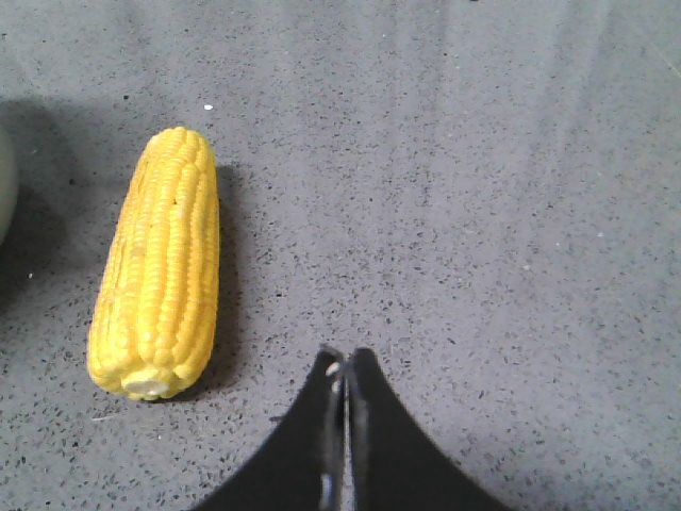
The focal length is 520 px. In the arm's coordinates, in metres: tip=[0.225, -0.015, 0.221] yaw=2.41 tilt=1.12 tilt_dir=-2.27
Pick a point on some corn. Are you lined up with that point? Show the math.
Corn: at (152, 330)
Spot straight below the gripper: below the picture
Error right in the picture ≈ -0.080 m
Error up in the picture ≈ 0.062 m
Picture right, in the arm's axes = (cos(yaw), sin(yaw)) = (cos(2.41), sin(2.41)) = (-0.744, 0.668)
Picture up, in the arm's axes = (-sin(yaw), cos(yaw)) = (-0.668, -0.744)
Move = error right × picture right + error up × picture up = -0.080 × (-0.744, 0.668) + 0.062 × (-0.668, -0.744) = (0.018, -0.100) m
New position = tip + move = (0.225, -0.015) + (0.018, -0.100) = (0.243, -0.115) m
Length of the move = √(0.018² + (-0.100)²) = 0.102 m
Lined up (within 0.02 m)? 0.102 ≥ 0.02, so no
